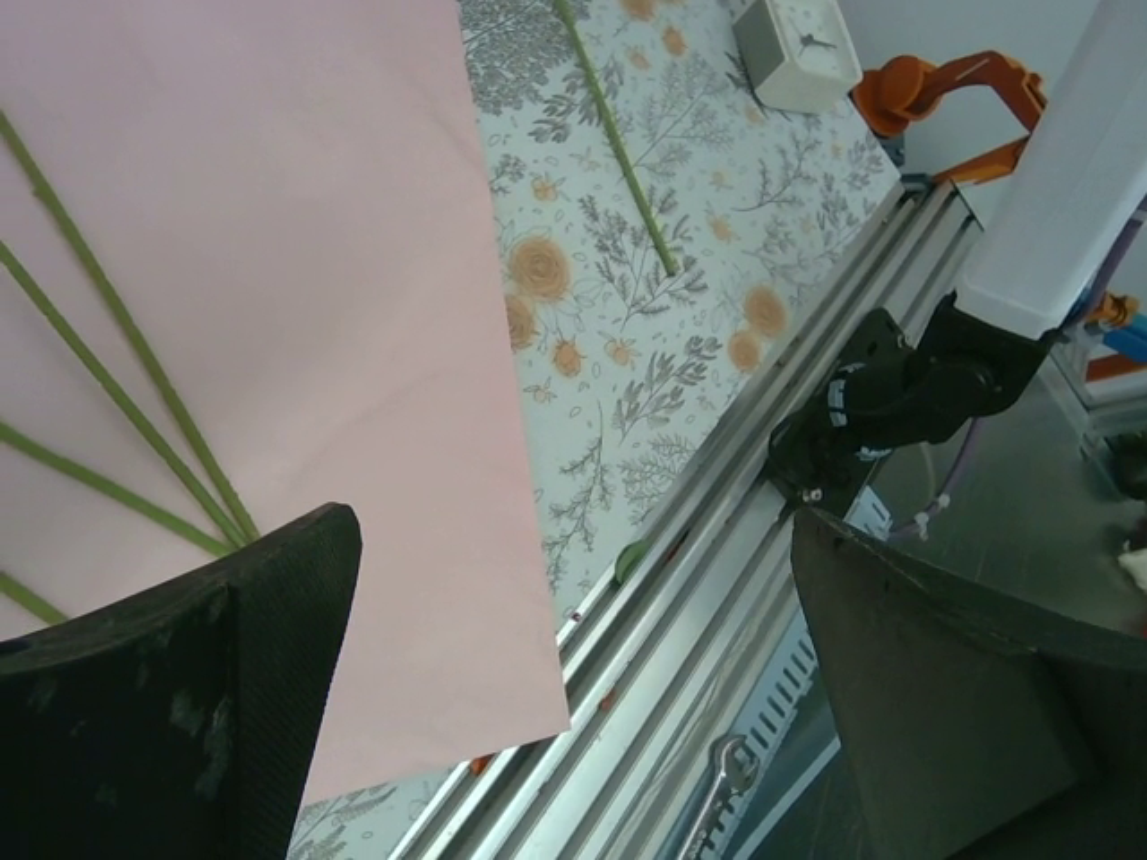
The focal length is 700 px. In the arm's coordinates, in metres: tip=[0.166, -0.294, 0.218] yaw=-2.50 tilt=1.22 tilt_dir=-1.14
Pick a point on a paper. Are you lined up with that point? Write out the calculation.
Paper: pixel (269, 171)
Spot straight below the gripper: (353, 585)
Gap right in the image ≈ -0.060 m
Gap up in the image ≈ 0.195 m
Image right, in the arm's axes = (cos(yaw), sin(yaw)) = (cos(-2.50), sin(-2.50)) = (-0.801, -0.598)
Image up, in the arm's axes = (-sin(yaw), cos(yaw)) = (0.598, -0.801)
Move = gap right · image right + gap up · image up = -0.060 · (-0.801, -0.598) + 0.195 · (0.598, -0.801) = (0.165, -0.120) m
Goal = tip + move = (0.166, -0.294) + (0.165, -0.120) = (0.331, -0.414) m
Distance to move = √(0.165² + (-0.120)²) = 0.204 m
Lined up (within 0.02 m)? 0.204 ≥ 0.02, so no
